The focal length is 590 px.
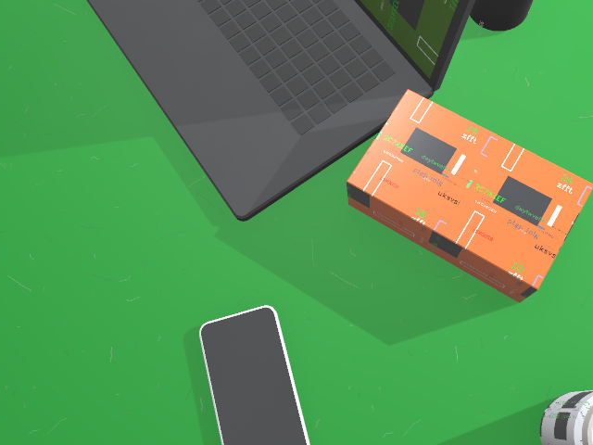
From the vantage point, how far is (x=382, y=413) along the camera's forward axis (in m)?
0.486

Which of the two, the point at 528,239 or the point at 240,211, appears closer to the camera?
the point at 528,239

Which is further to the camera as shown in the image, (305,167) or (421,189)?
(305,167)

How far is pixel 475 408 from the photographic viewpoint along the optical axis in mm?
478

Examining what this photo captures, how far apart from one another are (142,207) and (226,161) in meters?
0.092

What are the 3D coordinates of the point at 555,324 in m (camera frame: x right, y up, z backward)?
(0.220, -0.087, -0.490)

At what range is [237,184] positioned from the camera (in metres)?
0.550

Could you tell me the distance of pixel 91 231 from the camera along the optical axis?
1.856 feet

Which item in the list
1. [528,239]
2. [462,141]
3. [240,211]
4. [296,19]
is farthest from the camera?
[296,19]

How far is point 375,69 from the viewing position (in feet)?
1.868

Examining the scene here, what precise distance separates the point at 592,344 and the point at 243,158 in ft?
1.143

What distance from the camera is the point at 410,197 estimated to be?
47.8 cm

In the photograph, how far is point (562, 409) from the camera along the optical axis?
0.424 metres

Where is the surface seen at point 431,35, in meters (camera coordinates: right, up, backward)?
(0.119, 0.165, -0.514)

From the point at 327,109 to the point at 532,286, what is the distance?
0.816 ft

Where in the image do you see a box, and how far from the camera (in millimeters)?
(468, 196), 472 millimeters

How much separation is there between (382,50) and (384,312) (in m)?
0.257

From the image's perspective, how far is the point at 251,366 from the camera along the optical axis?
1.646 ft
